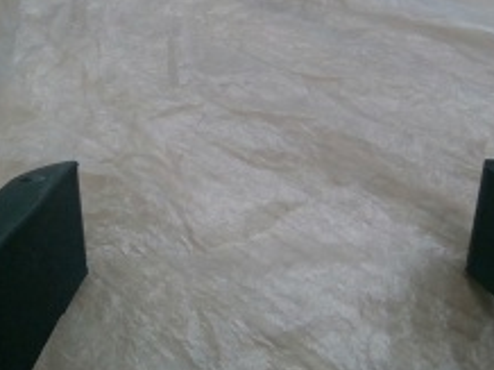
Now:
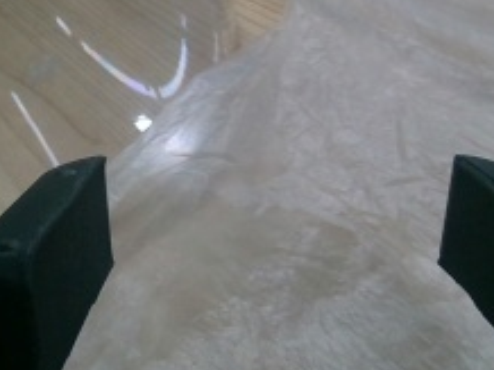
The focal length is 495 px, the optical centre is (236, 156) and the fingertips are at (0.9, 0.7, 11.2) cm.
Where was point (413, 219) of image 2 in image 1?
[190, 153]
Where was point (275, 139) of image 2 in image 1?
[15, 80]
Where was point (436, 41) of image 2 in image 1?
out of view
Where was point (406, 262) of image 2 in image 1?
[187, 206]
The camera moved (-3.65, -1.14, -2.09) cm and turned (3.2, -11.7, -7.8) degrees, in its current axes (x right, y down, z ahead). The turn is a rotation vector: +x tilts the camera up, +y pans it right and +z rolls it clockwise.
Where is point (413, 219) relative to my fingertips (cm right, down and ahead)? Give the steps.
In image 1: (190, 153)
Lens distortion: small
With the camera's turn undone = (190, 153) rotated by (-3.2, 11.7, 7.8) degrees = (290, 181)
Shift in x = 290 - 413 = -123 px
Pixels from centre = 290 - 236 = 54 px
Depth = (focal length × move right - pixels from centre × move ahead) / shift = (495 × (-3.65) - 54 × (-2.09)) / (-123) = (-1806.75 - (-112.86)) / (-123) = -1693.89 / (-123) = 13.8 cm
Right of the camera = (x - centre x) × depth / focal length = (413 - 236) × 13.8 / 495 = 4.9 cm
Down from the camera = (y - centre y) × depth / focal length = (219 - 156) × 13.8 / 495 = 1.8 cm
From the fingertips = (right, down, depth) - fingertips = (4.9, 1.8, 13.8) - (0.9, 0.7, 11.2) = (4.0, 1.1, 2.6) cm
Would closing now pinch that exact spot? no
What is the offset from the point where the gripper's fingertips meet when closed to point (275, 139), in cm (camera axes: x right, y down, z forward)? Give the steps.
In image 1: (15, 80)
Lens distortion: small
With the camera's turn undone = (15, 80) rotated by (-3.2, 11.7, 7.8) degrees = (138, 91)
Shift in x = 138 - 275 = -137 px
Pixels from centre = 138 - 236 = -98 px
Depth = (focal length × move right - pixels from centre × move ahead) / shift = (495 × (-3.65) - (-98) × (-2.09)) / (-137) = (-1806.75 - 204.82) / (-137) = -2011.57 / (-137) = 14.7 cm
Right of the camera = (x - centre x) × depth / focal length = (275 - 236) × 14.7 / 495 = 1.2 cm
Down from the camera = (y - centre y) × depth / focal length = (139 - 156) × 14.7 / 495 = -0.5 cm
From the fingertips = (right, down, depth) - fingertips = (1.2, -0.5, 14.7) - (0.9, 0.7, 11.2) = (0.3, -1.2, 3.5) cm
Would closing now pinch that exact spot? no
